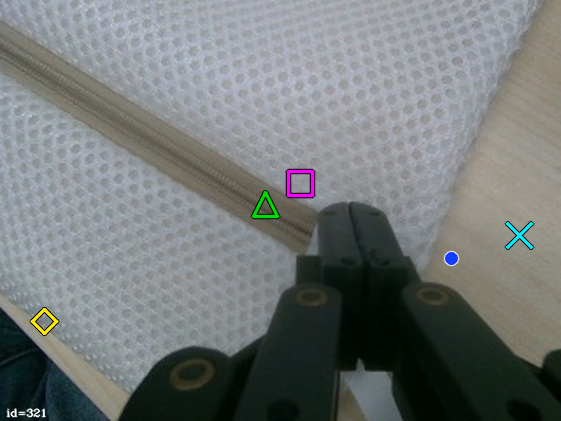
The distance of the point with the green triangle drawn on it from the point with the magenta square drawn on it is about 1 cm.
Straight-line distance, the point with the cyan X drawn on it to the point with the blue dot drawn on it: 2 cm.
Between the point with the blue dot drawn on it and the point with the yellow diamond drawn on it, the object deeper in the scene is the point with the yellow diamond drawn on it.
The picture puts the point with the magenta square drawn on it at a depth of 10 cm.
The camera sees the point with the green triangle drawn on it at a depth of 10 cm.
